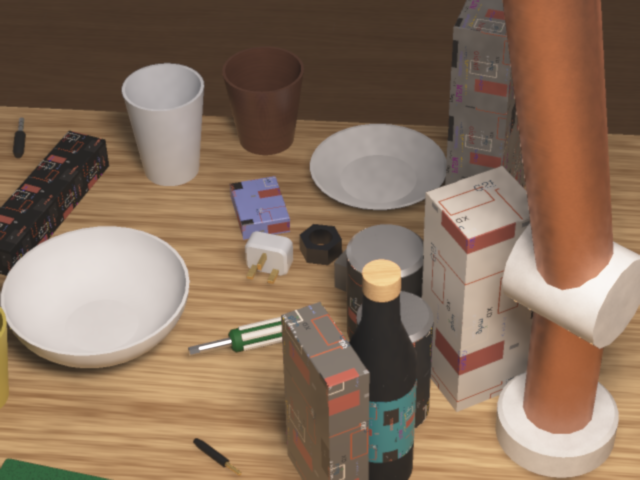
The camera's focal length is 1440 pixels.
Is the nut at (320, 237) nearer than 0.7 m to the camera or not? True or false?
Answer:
false
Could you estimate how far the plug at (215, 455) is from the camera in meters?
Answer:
1.27 m
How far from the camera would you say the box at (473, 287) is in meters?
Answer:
1.21 m
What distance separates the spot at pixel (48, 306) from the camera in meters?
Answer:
1.41 m
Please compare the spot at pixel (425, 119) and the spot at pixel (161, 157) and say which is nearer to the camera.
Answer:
the spot at pixel (161, 157)
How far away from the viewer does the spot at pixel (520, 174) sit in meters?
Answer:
1.50 m
